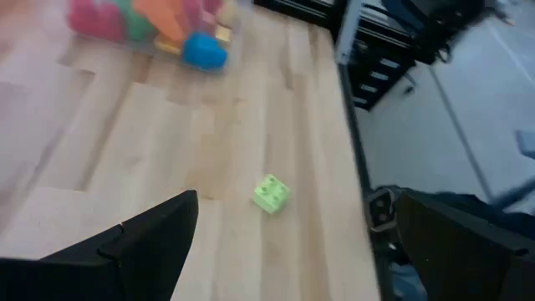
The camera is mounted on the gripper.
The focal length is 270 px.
axial distance tip to the small green one-stud brick seen at (272,192)	173 mm.
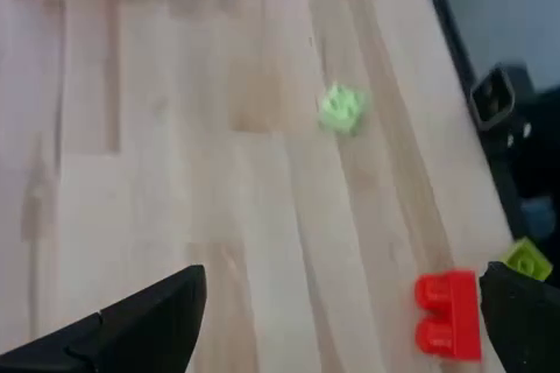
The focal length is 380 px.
axial distance tip to the small green one-stud brick seen at (342,104)	236 mm.
